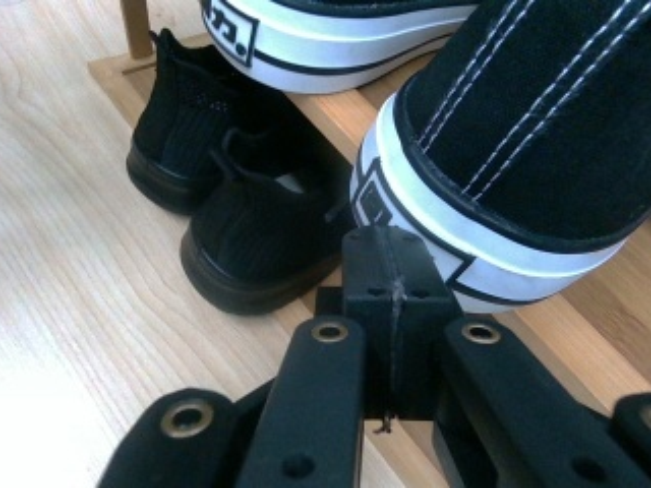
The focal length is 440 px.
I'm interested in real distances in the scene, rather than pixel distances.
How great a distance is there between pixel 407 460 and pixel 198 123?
0.254 m

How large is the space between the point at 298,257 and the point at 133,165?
0.138m

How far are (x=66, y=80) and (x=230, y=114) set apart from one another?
8.16 inches

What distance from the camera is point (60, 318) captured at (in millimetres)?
286

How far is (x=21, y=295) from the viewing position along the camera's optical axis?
0.942 feet

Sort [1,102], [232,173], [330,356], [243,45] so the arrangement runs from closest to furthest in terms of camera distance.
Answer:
[330,356] → [243,45] → [232,173] → [1,102]

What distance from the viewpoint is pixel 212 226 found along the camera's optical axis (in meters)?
0.260

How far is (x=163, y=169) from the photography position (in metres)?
0.297

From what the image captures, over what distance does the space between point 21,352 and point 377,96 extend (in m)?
0.259

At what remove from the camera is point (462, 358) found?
67 mm

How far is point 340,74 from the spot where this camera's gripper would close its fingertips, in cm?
8.1

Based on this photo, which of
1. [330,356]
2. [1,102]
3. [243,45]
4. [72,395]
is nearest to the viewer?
[330,356]

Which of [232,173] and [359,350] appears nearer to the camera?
[359,350]

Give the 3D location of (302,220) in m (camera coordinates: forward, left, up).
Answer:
(0.253, 0.013, 0.013)

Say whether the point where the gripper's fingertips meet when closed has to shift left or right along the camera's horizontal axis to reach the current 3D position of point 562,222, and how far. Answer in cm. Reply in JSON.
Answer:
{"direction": "right", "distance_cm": 5.6}

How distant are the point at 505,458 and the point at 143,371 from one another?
10.63 inches

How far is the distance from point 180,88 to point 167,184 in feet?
0.229

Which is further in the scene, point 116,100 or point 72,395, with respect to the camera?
point 116,100

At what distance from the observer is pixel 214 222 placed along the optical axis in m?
0.258

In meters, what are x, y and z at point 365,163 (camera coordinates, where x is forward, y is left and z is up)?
(0.139, -0.013, 0.025)

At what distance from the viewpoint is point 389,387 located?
8.2 centimetres

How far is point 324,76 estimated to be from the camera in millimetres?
155

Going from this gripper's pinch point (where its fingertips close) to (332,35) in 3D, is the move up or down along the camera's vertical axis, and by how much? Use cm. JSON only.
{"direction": "up", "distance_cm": 7.4}

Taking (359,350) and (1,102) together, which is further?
(1,102)

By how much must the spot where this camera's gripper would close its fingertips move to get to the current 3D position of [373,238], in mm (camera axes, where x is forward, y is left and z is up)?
(2, -1, 8)

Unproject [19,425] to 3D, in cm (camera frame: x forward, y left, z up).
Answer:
(25.1, 17.3, -10.3)

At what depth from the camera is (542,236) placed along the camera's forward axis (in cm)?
12.5
